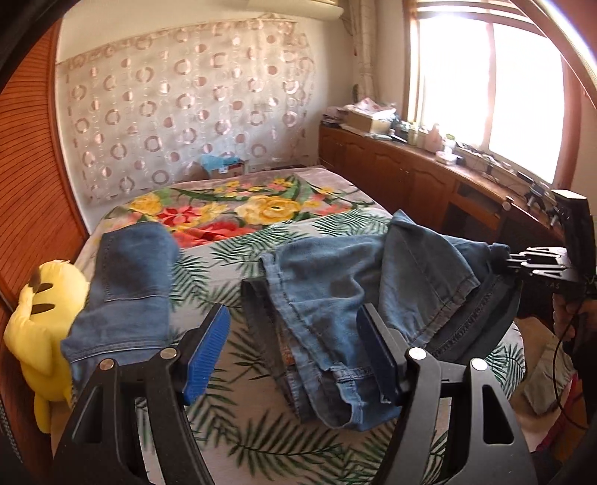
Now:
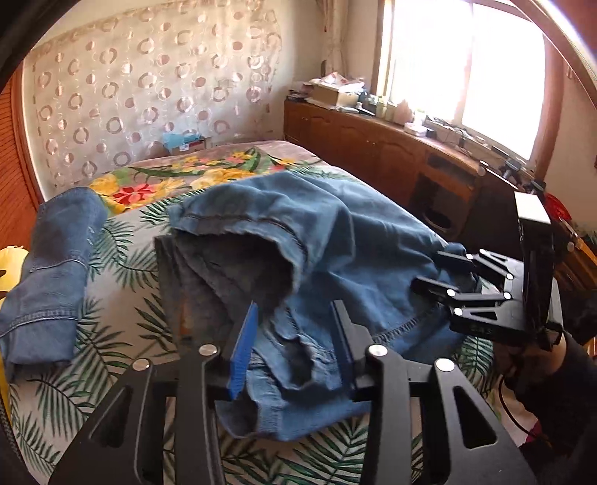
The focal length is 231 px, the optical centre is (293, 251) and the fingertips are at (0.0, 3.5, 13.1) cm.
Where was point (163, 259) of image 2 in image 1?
[249, 298]
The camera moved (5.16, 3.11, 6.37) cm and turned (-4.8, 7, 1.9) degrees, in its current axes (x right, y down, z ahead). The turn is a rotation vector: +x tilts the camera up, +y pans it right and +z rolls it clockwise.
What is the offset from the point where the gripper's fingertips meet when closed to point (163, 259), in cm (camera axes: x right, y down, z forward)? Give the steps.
Same point in image 1: (249, 298)
Lens distortion: too large to triangulate
Depth ≈ 20.9 cm
Right of the camera ≈ -13.2 cm
Down from the camera ≈ 0.9 cm
Offset = (right, down, depth) - fingertips = (-13.2, 0.9, 20.9) - (0.0, 3.5, 13.1) = (-13.2, -2.6, 7.8) cm
If I closed now, would that point be between the fingertips? no
